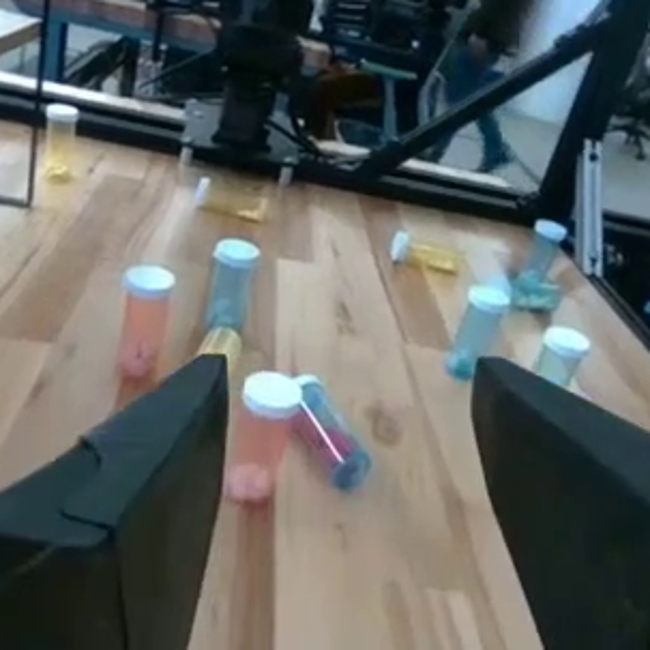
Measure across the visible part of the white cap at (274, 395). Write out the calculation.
Physical size ≈ 2.5 cm
Opposite edges: (243, 395), (301, 395)
Size in pixels = 301 − 243 = 58 px
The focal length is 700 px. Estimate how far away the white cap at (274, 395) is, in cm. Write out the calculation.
Distance = focal length × physical size ÷ size in pixels = 700 × 2.5 ÷ 58 = 30.2 cm
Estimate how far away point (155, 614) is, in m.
0.07
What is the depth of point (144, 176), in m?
0.66
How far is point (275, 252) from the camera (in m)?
0.57
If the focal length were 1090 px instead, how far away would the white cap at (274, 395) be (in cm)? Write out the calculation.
Distance = focal length × physical size ÷ size in pixels = 1090 × 2.5 ÷ 58 = 47.0 cm
